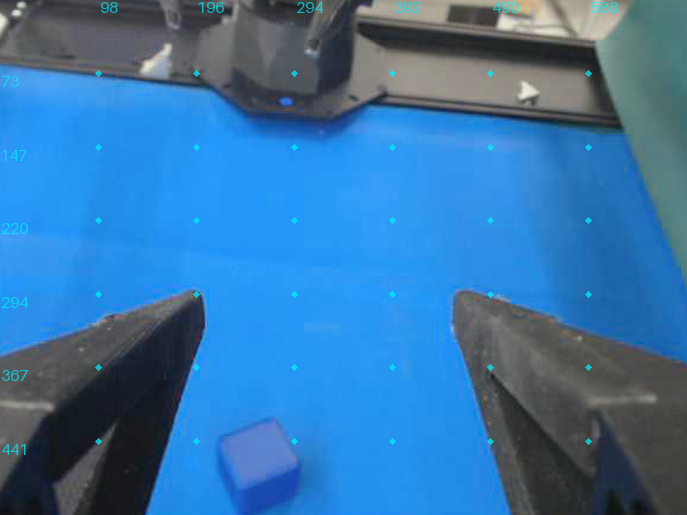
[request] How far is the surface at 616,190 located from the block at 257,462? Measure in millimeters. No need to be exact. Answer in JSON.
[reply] {"result_mm": 475}
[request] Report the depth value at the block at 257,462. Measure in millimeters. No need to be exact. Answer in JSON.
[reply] {"result_mm": 450}
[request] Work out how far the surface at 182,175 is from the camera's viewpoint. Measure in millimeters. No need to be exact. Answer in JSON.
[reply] {"result_mm": 690}
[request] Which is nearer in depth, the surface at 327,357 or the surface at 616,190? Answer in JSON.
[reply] {"result": "surface at 327,357"}
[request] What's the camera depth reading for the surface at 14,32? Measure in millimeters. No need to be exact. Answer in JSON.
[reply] {"result_mm": 845}
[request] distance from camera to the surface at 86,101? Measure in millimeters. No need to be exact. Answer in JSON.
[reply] {"result_mm": 749}
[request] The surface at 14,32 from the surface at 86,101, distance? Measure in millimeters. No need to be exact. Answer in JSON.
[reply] {"result_mm": 176}
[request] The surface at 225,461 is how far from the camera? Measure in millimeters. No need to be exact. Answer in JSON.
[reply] {"result_mm": 451}
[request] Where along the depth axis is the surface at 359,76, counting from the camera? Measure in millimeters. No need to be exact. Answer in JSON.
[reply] {"result_mm": 808}
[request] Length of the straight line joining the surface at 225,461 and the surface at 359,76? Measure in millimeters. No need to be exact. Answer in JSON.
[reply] {"result_mm": 482}
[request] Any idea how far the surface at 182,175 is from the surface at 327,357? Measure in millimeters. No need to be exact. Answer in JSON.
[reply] {"result_mm": 236}
